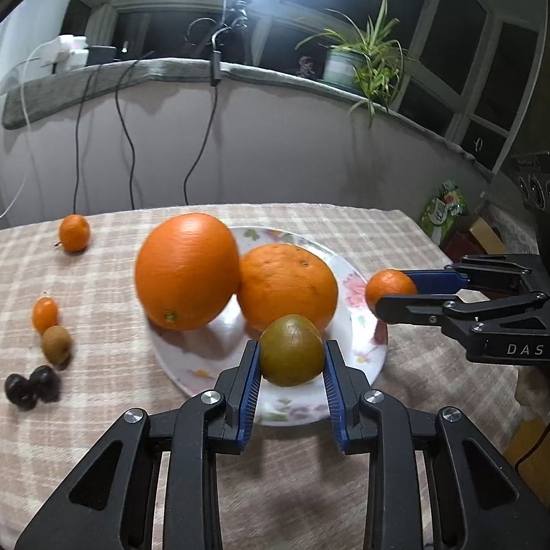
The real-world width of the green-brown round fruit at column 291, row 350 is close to 2.7 centimeters.
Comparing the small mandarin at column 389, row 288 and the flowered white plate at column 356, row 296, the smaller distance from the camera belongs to the small mandarin.
